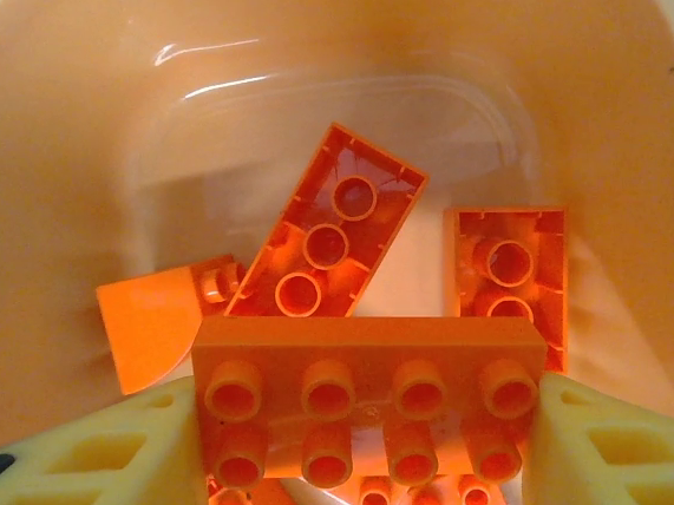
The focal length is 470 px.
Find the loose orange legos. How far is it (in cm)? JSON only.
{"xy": [331, 231], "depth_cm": 13.0}
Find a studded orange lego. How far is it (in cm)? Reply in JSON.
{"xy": [366, 347], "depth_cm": 8.0}
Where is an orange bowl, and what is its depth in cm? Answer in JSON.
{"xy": [119, 70], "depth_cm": 12.5}
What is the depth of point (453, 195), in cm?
15.0
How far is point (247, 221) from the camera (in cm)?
15.5
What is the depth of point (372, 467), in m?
0.09
